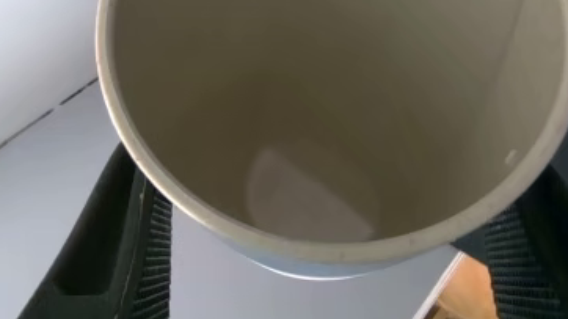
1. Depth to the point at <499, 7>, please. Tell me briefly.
Looks like 10.3 cm.
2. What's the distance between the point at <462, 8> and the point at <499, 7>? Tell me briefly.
1.1 cm
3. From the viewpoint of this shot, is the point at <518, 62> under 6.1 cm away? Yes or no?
no
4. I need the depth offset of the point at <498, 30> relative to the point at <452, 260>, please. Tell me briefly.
Just about -31.8 cm.
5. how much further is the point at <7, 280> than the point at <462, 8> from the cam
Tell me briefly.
Around 32.4 cm, I think.
